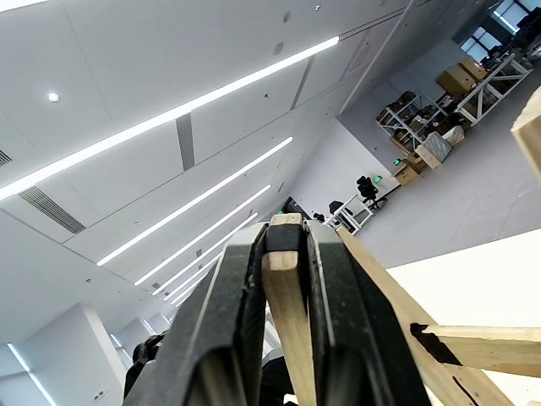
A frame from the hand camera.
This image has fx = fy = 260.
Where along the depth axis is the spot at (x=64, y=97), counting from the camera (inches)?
64.9 inches
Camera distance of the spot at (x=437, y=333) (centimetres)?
16.6 centimetres
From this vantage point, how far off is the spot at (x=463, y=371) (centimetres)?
17.3 centimetres
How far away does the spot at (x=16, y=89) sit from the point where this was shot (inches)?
56.9 inches
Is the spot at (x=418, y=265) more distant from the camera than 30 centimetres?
yes
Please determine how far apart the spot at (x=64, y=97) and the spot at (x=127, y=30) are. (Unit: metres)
0.589 metres
